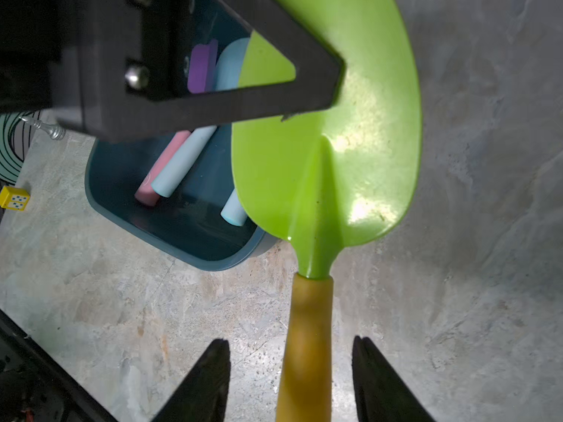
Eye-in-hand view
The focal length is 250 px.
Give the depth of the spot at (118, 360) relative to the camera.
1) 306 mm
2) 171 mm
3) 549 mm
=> 1
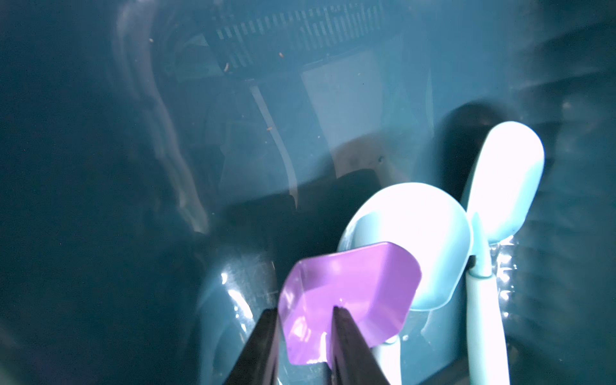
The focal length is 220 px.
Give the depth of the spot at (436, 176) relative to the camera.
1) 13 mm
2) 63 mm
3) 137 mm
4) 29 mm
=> 3
